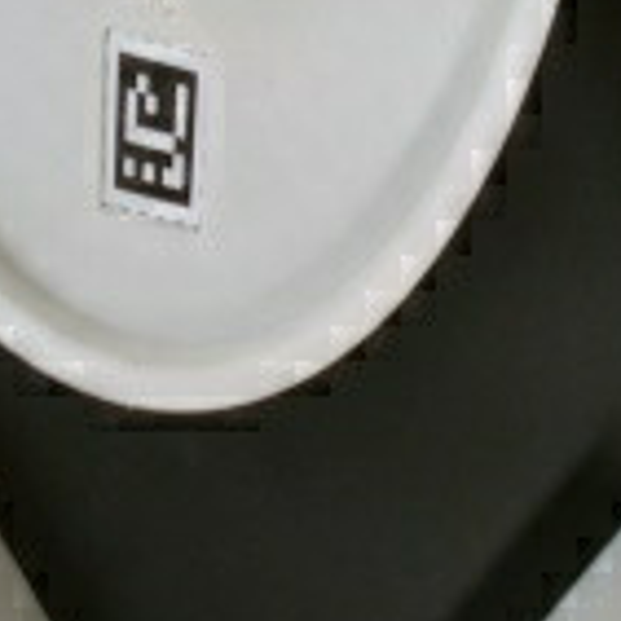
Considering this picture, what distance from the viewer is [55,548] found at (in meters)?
0.201

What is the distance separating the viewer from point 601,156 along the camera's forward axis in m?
0.187

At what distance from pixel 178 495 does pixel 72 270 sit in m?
0.045

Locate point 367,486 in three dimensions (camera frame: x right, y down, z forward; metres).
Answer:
(0.017, 0.029, 0.200)

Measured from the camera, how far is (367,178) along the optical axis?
6.96 inches

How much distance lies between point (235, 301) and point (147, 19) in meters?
0.045

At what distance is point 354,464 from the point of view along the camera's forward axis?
19.9 cm

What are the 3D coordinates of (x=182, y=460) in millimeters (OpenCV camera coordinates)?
(-36, 24, 198)

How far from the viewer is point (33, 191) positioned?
182 mm

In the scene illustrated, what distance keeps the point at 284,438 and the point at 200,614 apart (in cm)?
4.0

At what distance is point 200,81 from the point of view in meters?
0.177

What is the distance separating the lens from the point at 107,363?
0.185 meters

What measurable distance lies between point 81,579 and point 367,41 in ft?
0.387

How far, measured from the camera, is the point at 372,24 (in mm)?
173

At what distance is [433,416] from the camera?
197mm

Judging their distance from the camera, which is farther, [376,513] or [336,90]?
[376,513]

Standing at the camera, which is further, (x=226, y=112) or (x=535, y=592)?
(x=535, y=592)

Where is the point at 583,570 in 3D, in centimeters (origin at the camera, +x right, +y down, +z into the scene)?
(8.2, 4.4, 20.4)

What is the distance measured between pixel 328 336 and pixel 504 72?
57 millimetres

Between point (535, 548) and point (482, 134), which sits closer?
point (482, 134)

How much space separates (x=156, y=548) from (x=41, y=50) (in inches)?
3.22
